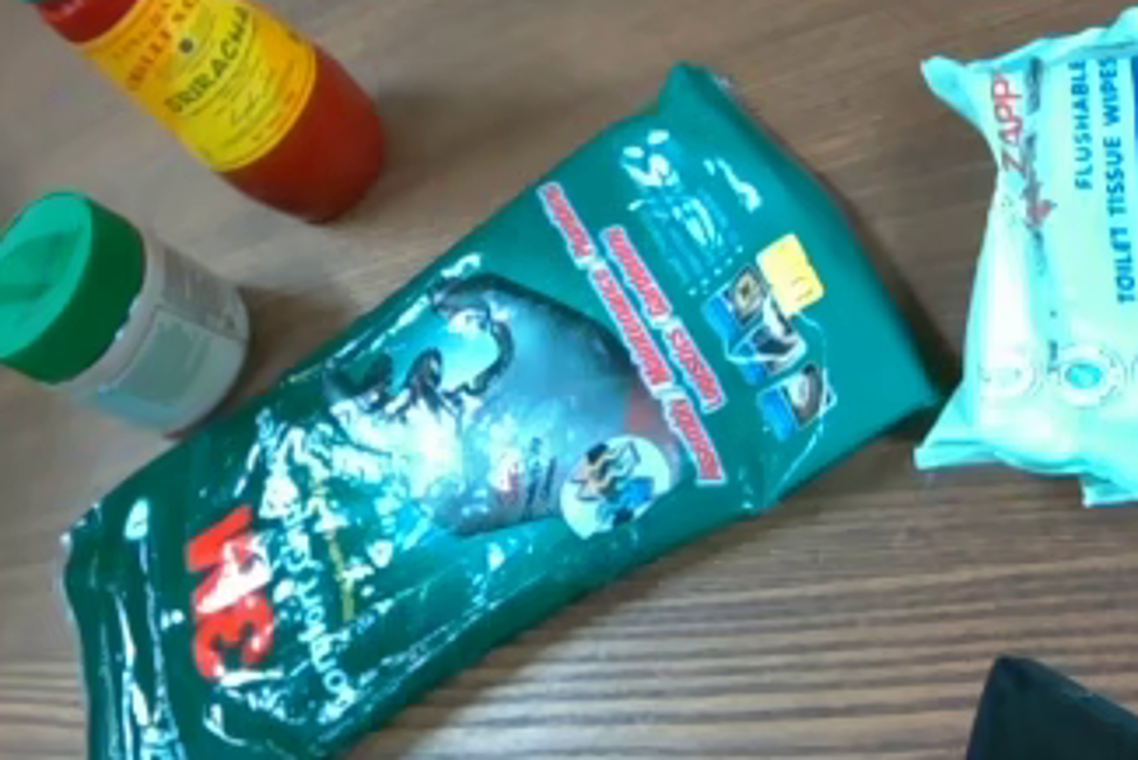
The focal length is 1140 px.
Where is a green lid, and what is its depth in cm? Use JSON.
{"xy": [64, 274], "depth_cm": 38.0}
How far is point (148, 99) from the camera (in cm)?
38.2
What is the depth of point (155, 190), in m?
0.52
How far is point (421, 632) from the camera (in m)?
0.32
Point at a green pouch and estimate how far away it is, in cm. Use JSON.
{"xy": [639, 355], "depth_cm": 32.1}
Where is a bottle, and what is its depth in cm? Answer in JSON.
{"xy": [204, 57], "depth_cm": 37.4}
